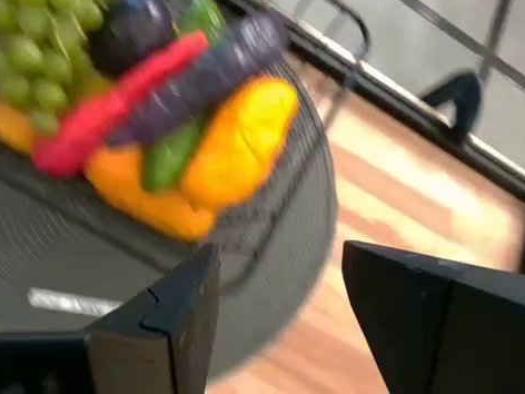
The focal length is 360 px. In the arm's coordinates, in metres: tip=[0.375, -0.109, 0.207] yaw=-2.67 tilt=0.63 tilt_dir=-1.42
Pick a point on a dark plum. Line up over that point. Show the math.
Dark plum: at (128, 26)
Spot straight below the gripper: (208, 272)
Offset right in the image ≈ -0.068 m
Offset up in the image ≈ 0.150 m
Image right, in the arm's axes = (cos(yaw), sin(yaw)) = (cos(-2.67), sin(-2.67)) = (-0.891, -0.454)
Image up, in the arm's axes = (-sin(yaw), cos(yaw)) = (0.454, -0.891)
Move = offset right × image right + offset up × image up = -0.068 × (-0.891, -0.454) + 0.150 × (0.454, -0.891) = (0.129, -0.103) m
Goal = tip + move = (0.375, -0.109) + (0.129, -0.103) = (0.504, -0.212) m
Distance to move = √(0.129² + (-0.103)²) = 0.165 m
Lined up already (within 0.02 m)? 0.165 ≥ 0.02, so no
